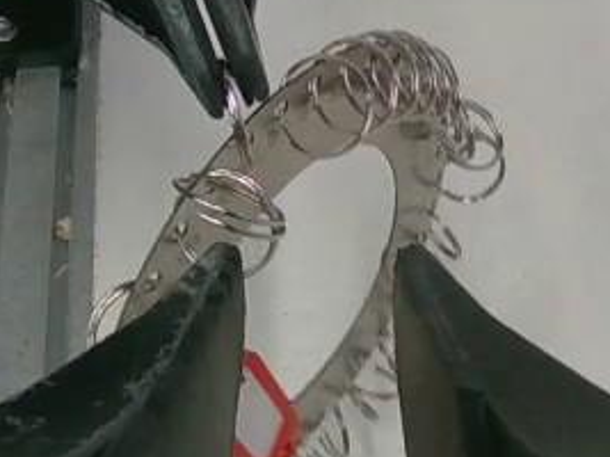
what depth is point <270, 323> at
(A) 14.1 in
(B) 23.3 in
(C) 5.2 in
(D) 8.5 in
A
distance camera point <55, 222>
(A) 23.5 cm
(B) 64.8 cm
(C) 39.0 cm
C
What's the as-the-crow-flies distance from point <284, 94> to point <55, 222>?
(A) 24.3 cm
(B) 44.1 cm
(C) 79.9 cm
A
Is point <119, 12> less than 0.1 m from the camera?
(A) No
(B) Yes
A
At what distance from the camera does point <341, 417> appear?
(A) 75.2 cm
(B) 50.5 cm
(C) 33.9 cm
C
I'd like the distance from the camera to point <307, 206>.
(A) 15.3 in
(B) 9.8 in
A
